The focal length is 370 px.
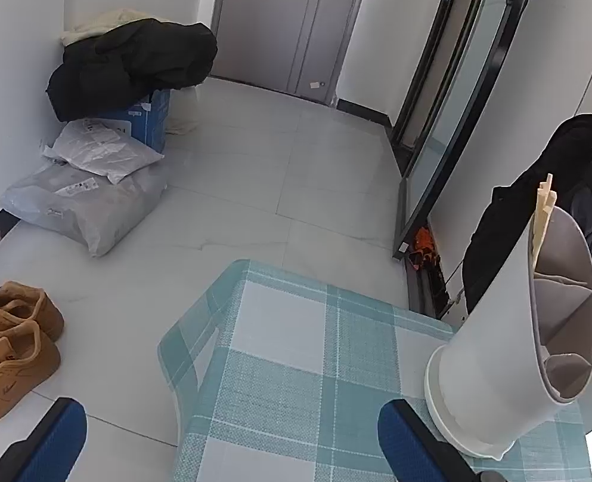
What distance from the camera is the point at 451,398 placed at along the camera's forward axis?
249 millimetres

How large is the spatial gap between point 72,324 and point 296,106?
1878 millimetres

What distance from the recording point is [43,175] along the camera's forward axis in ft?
2.774

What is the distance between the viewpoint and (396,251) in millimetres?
1151

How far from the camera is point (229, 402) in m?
0.226

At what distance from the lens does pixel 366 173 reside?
1.666m

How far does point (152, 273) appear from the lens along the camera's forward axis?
0.844 meters

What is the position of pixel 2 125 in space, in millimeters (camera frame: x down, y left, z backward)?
(-337, 712, -683)

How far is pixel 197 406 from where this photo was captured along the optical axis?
0.714 ft

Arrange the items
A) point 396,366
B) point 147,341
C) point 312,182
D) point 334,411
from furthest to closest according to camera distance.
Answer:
point 312,182, point 147,341, point 396,366, point 334,411

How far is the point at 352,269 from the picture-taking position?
1085 millimetres

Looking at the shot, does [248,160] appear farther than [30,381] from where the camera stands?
Yes

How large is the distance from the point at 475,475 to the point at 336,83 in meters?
2.486

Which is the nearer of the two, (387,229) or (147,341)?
(147,341)

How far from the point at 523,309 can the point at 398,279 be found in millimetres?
939

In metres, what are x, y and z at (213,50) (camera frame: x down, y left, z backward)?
(-0.674, 0.251, -1.140)

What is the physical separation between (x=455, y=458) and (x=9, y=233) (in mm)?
1101

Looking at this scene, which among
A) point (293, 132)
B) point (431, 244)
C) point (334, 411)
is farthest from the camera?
point (293, 132)

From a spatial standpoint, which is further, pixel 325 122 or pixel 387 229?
pixel 325 122

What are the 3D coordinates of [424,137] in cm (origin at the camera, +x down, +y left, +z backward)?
(-47.0, -57.8, -153.2)

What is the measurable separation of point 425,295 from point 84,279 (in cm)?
93.3

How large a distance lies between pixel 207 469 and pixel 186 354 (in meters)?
0.226

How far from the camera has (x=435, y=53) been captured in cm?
179.5
